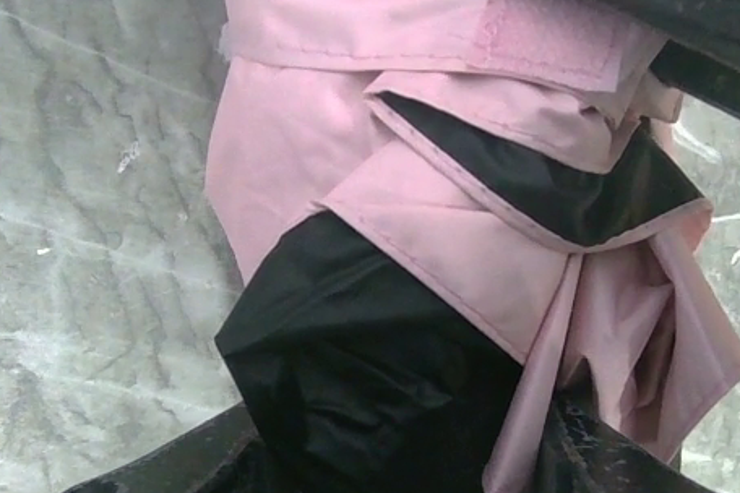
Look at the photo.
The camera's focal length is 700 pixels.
| fingers to the pink fabric seen at <372, 8> forward along the tool axis (inches) | 0.2 |
| L/R offset from the gripper to the pink fabric seen at <372, 8> (inches) | 0.2 left |
